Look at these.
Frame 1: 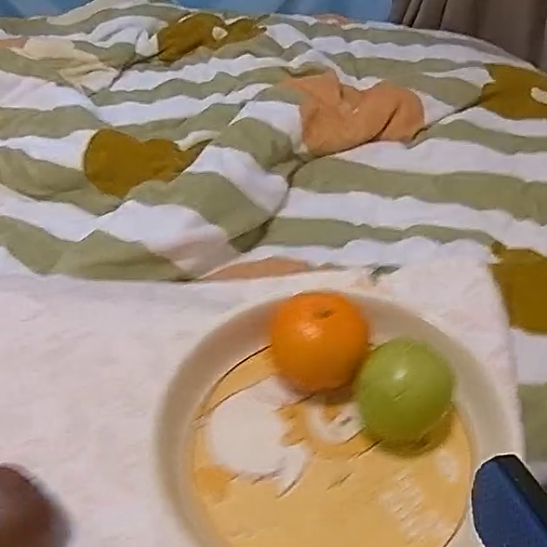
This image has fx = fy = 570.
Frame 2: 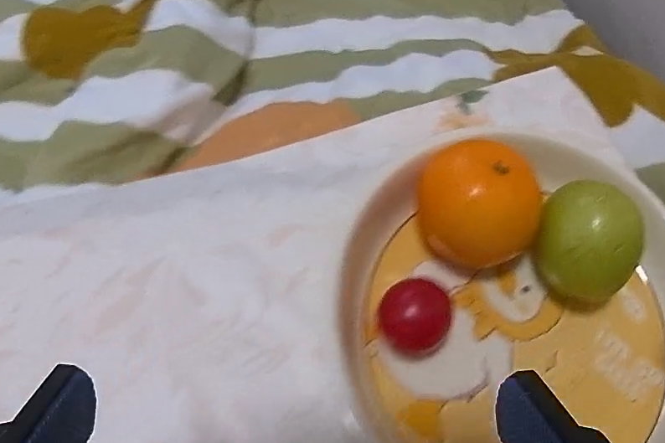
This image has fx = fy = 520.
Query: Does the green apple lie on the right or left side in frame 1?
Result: Right
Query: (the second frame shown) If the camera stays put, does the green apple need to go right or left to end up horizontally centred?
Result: Left
